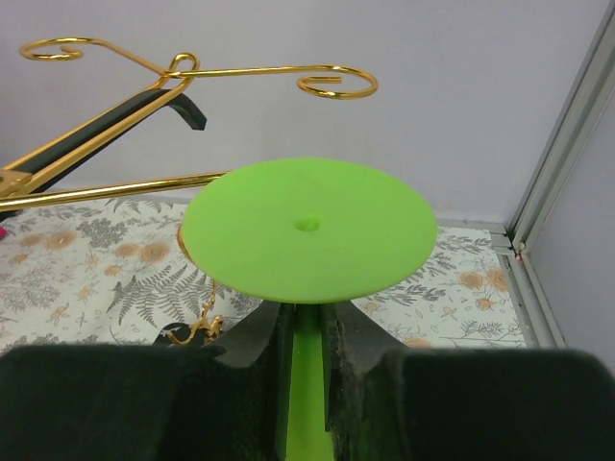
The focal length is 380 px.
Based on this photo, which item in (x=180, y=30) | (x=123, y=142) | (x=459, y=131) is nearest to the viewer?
(x=180, y=30)

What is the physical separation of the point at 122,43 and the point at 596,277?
0.643 m

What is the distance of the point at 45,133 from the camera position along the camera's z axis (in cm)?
59.3

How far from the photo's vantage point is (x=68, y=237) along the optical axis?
542 mm

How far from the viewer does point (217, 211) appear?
0.112m

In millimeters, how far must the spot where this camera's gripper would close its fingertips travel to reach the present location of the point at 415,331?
308

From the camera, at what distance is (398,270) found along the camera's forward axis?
9.4 cm

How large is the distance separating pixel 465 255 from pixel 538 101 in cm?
21.4

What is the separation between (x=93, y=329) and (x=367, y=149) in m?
0.416

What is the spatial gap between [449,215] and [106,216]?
0.536 meters

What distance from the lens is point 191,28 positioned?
0.460 metres

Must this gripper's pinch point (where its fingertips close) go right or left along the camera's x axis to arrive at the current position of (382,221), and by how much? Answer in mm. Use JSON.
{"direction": "right", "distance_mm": 22}

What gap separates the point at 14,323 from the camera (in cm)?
42.8

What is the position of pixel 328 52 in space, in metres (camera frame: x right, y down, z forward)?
(0.021, -0.223, 0.458)

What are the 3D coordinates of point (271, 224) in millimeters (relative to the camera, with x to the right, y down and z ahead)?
(-11, -3, 109)

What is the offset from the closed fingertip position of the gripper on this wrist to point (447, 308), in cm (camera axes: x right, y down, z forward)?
(16.2, 6.9, 29.4)

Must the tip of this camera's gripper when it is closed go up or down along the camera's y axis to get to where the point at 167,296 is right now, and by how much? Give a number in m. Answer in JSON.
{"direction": "down", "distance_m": 0.057}

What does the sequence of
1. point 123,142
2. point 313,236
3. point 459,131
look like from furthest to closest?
1. point 123,142
2. point 459,131
3. point 313,236

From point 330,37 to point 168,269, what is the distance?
1.161ft

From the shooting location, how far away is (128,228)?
55.9 centimetres

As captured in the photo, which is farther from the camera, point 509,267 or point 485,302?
point 509,267

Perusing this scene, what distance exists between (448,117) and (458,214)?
16.5 cm

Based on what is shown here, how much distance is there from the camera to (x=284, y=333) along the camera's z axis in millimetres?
94

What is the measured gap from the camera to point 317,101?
1.642ft

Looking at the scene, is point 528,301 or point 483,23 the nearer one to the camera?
point 483,23

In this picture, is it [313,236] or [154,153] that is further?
[154,153]

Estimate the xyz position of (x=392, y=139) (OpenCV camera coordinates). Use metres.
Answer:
(0.114, -0.132, 0.523)
